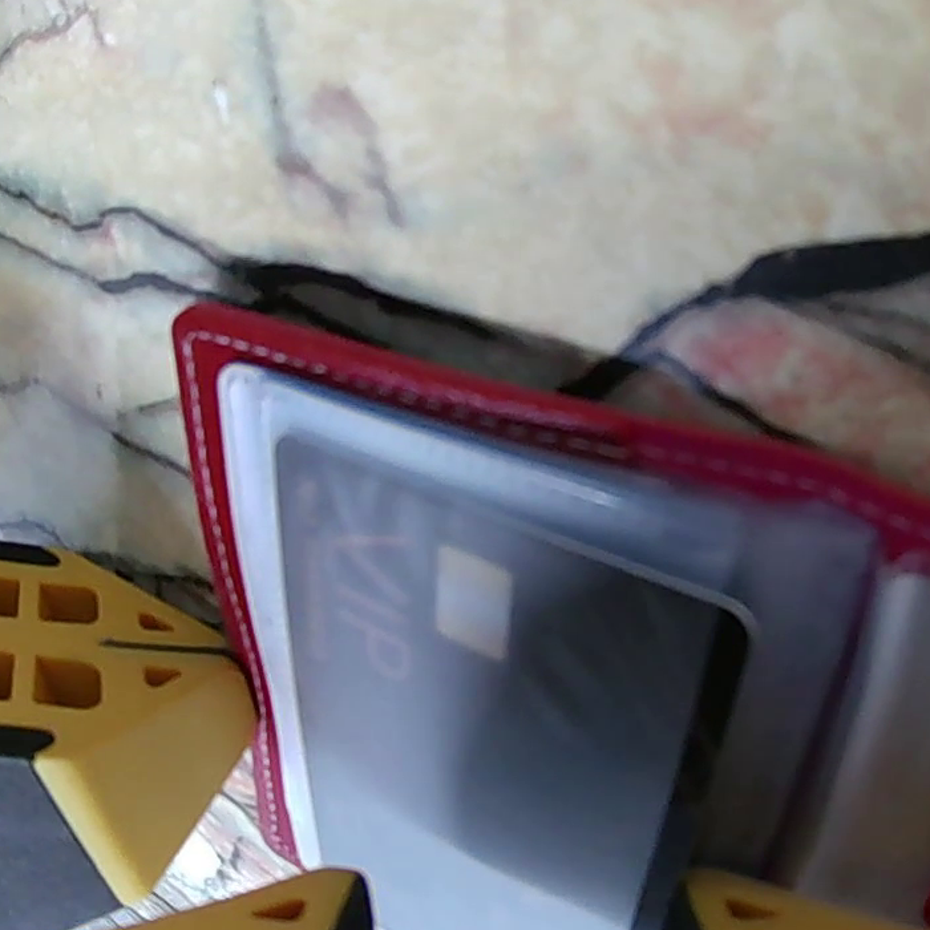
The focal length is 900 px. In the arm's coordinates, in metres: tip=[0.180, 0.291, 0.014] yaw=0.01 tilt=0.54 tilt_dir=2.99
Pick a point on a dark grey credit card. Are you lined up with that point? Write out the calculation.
Dark grey credit card: at (525, 679)
Where the gripper would land: (546, 832)
Offset right in the picture: about -0.003 m
Offset up in the picture: about 0.021 m
Picture right, in the arm's axes = (cos(yaw), sin(yaw)) = (cos(0.01), sin(0.01)) = (1.000, 0.010)
Picture up, in the arm's axes = (-sin(yaw), cos(yaw)) = (-0.010, 1.000)
Move = offset right * picture right + offset up * picture up = -0.003 * (1.000, 0.010) + 0.021 * (-0.010, 1.000) = (-0.003, 0.021) m
New position = tip + move = (0.180, 0.291) + (-0.003, 0.021) = (0.177, 0.312) m
Distance to move = sqrt((-0.003)^2 + 0.021^2) = 0.021 m
Lined up (within 0.02 m)? 0.021 >= 0.02, so no
